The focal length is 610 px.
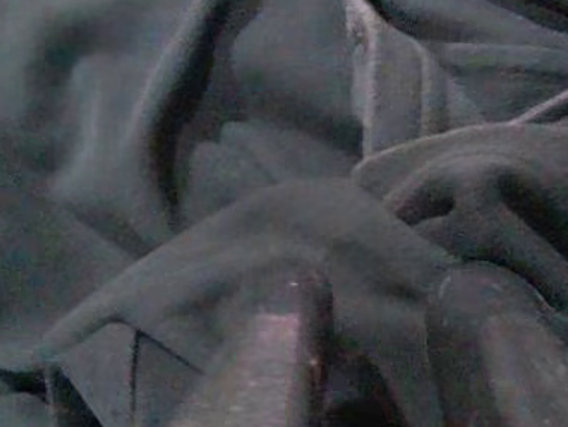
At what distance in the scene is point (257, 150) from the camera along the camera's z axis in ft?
0.455

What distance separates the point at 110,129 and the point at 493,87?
3.30 inches

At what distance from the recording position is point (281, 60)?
0.469 feet

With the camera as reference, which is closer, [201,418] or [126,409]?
[201,418]

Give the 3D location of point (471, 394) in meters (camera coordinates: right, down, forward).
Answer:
(0.022, 0.021, 0.068)

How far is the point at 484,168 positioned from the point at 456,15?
0.047m

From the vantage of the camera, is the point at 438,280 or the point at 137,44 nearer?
the point at 438,280

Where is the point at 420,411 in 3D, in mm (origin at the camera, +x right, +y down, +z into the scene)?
(23, 33, 98)

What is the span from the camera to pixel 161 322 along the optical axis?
0.107m

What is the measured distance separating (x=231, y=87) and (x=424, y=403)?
8.4 cm

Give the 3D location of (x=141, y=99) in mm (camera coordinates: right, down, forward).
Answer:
(-31, -25, 140)

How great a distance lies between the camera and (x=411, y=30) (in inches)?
5.34

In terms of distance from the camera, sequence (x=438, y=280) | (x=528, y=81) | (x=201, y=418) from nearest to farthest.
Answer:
(x=201, y=418), (x=438, y=280), (x=528, y=81)

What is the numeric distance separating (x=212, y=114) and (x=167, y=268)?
4.5 centimetres

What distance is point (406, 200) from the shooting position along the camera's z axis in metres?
0.109

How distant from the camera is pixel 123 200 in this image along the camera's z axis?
13.3 centimetres

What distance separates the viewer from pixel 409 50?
128mm

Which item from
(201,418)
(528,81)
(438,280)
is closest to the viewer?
(201,418)

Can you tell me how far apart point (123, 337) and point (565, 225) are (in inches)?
3.10

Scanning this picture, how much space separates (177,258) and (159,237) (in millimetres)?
17

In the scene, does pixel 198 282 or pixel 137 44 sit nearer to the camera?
pixel 198 282

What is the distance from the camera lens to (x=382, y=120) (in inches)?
4.84

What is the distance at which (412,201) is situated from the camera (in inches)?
4.25
